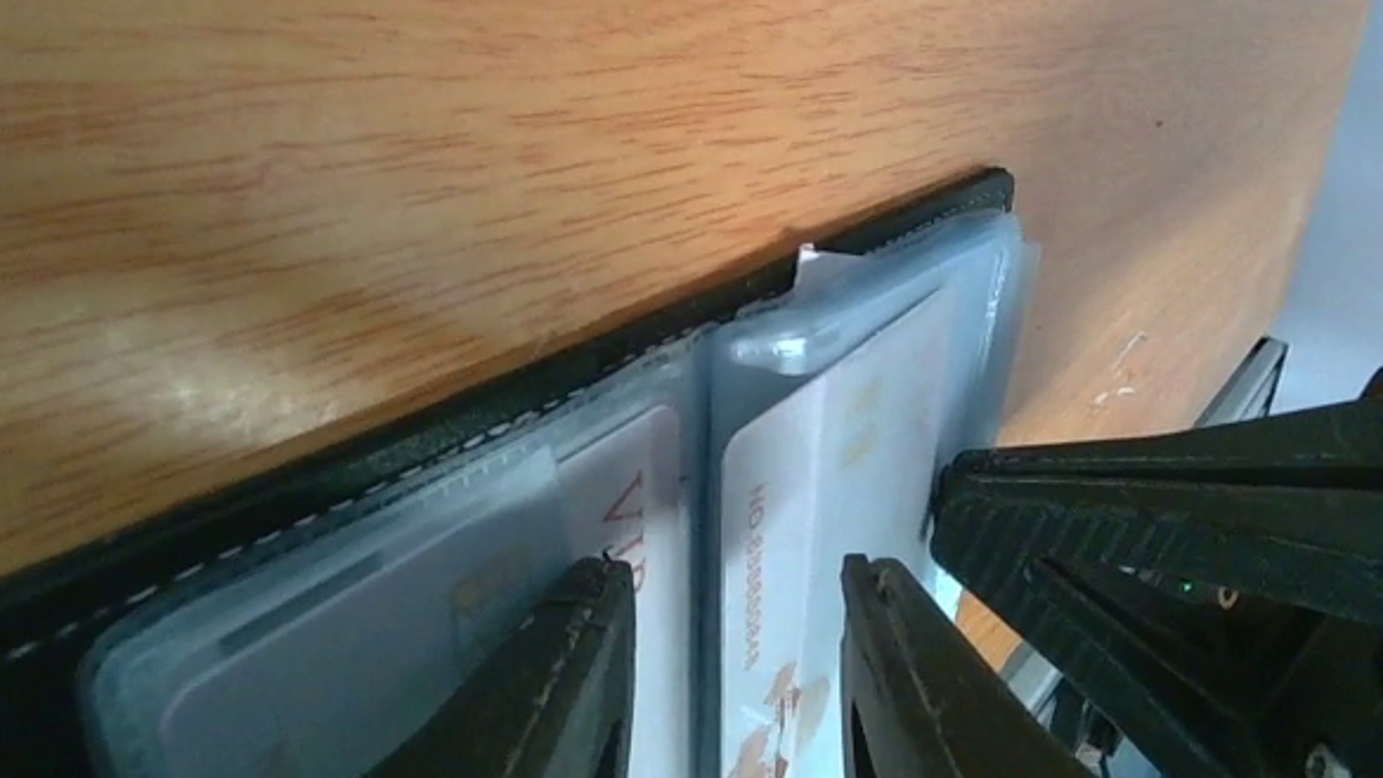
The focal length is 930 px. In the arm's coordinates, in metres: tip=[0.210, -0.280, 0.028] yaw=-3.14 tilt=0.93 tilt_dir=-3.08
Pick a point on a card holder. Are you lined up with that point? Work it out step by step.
Card holder: pixel (48, 608)
Where the gripper would land if lowered vertically: (643, 556)
Gap right in the image ≈ -0.050 m
Gap up in the image ≈ 0.025 m, ignoring height (the point only appears below the landing spot because of the viewpoint)
Image right, in the arm's axes = (cos(yaw), sin(yaw)) = (cos(-3.14), sin(-3.14)) = (-1.000, -0.002)
Image up, in the arm's axes = (-sin(yaw), cos(yaw)) = (0.002, -1.000)
Move = gap right × image right + gap up × image up = -0.050 × (-1.000, -0.002) + 0.025 × (0.002, -1.000) = (0.050, -0.025) m
New position = tip + move = (0.210, -0.280) + (0.050, -0.025) = (0.260, -0.305) m
Distance to move = √(0.050² + (-0.025)²) = 0.056 m
Lined up (within 0.02 m)? 0.056 ≥ 0.02, so no
